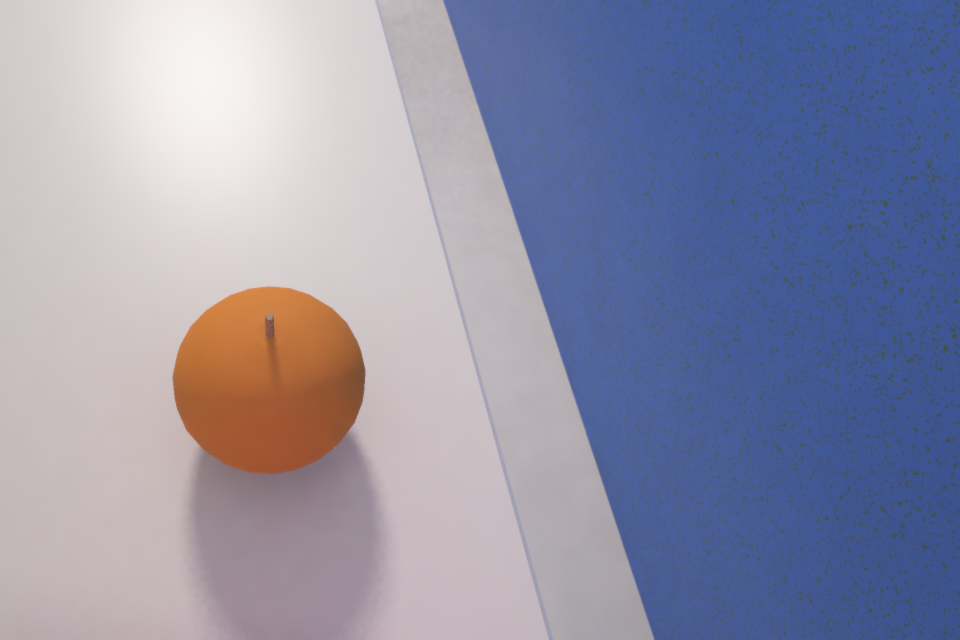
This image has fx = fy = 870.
Is point (487, 304) at a shallower depth than point (265, 364)?
No.
So how far away from us is point (252, 391) in this picture (metres)? Round it. Number only.
0.25
What's the depth of point (327, 363) in this frame (metres)? Round it. Number only.
0.26
How far is point (487, 304) from point (265, 364) (metres)? Round it. Number only.
0.85
